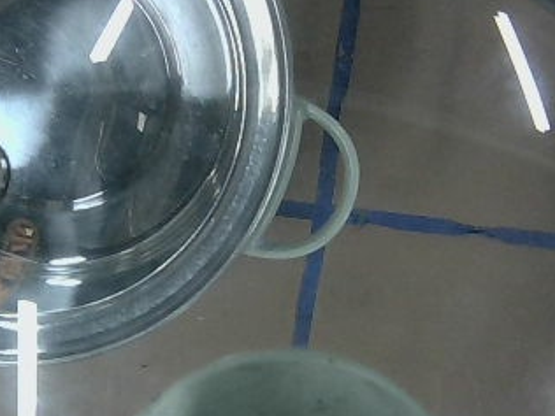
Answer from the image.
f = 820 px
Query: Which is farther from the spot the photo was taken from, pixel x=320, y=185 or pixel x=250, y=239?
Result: Between pixel x=320, y=185 and pixel x=250, y=239, the one lying at greater depth is pixel x=320, y=185.
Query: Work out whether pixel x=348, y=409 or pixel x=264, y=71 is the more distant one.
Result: Out of pixel x=348, y=409 and pixel x=264, y=71, the one further from the camera is pixel x=264, y=71.
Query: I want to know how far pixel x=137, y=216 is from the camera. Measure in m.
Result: From the viewpoint of this photo, pixel x=137, y=216 is 0.386 meters away.
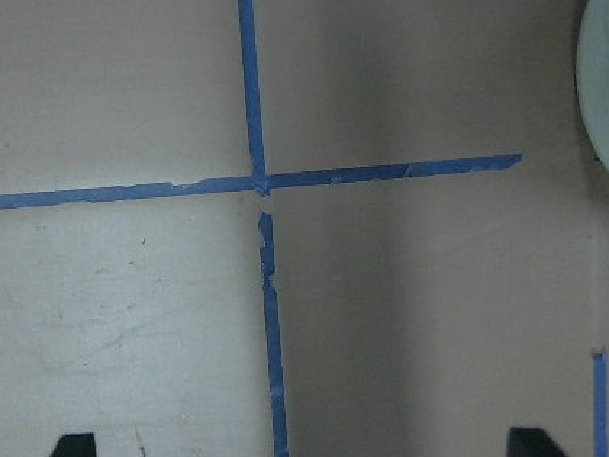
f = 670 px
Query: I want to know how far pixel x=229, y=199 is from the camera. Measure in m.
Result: From the viewpoint of this photo, pixel x=229, y=199 is 0.473 meters away.
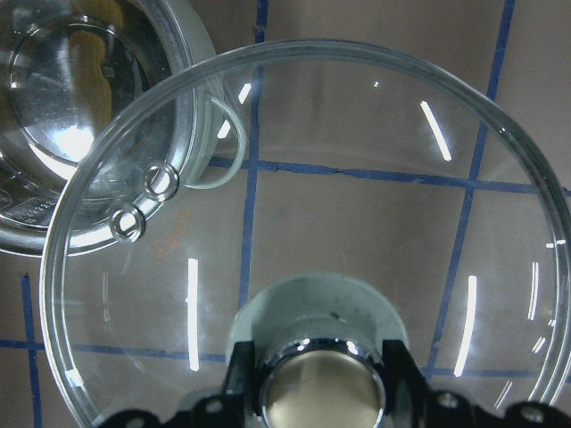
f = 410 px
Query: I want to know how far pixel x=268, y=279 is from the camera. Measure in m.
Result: From the viewpoint of this photo, pixel x=268, y=279 is 0.477 meters away.
